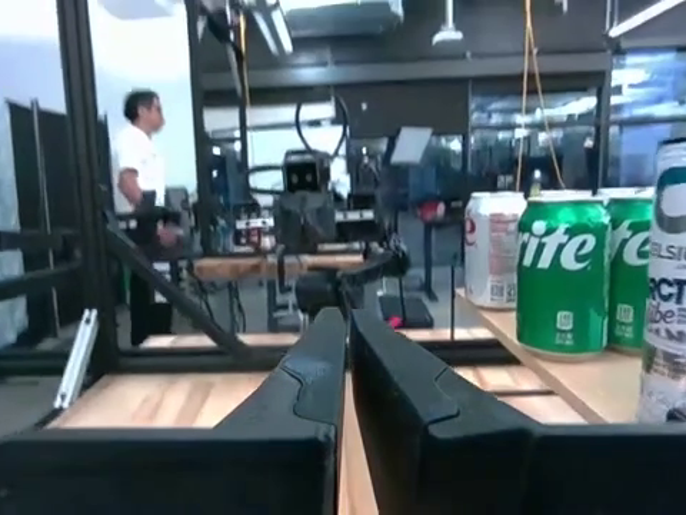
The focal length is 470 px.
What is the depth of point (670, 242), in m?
0.23
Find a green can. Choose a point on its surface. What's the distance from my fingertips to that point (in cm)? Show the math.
Where the fingertips would meet: at (356, 331), depth ≈ 10.9 cm
Green can: at (563, 226), depth ≈ 33.2 cm
Forward = object depth - fingertip depth = 33.2 - 10.9 = 22.3 cm
Right of the fingertips ≈ 17.1 cm
Down from the fingertips ≈ -3.7 cm
Distance = sqrt(forward^2 + right^2 + down^2) = sqrt(22.3^2 + 17.1^2 + (-3.7)^2) = 28.3 cm
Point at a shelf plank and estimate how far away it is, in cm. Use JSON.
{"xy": [595, 385], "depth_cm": 30.3}
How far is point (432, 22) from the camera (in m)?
4.18
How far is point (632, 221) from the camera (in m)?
0.35
